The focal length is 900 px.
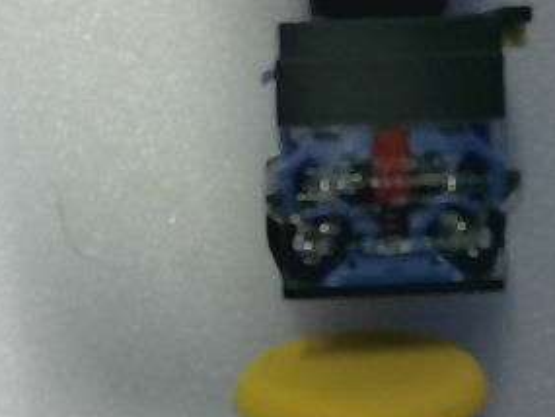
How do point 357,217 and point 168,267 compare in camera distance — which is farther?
point 168,267

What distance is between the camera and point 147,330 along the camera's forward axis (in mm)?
161

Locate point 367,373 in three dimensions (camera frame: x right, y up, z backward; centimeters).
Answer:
(1.4, -2.5, -13.8)

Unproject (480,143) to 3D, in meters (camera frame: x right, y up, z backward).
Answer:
(0.029, 0.009, -0.127)

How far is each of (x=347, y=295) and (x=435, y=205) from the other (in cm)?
1.8

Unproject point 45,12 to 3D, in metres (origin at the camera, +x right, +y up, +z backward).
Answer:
(-0.040, 0.034, -0.156)

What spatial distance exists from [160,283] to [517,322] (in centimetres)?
6.3

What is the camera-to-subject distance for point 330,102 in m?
0.126

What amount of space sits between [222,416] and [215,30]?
0.068m

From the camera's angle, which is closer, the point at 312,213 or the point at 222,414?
the point at 312,213

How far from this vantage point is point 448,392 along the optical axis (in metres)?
0.130

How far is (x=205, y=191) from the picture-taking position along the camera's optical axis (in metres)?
0.158

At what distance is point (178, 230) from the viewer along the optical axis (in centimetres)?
15.9

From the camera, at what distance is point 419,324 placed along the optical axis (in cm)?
16.0

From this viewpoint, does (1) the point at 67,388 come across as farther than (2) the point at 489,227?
Yes

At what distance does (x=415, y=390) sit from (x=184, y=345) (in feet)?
0.156

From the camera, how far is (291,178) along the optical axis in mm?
129

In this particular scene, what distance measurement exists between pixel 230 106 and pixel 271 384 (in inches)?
1.93

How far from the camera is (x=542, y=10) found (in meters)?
0.152

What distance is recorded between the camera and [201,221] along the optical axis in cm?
15.9
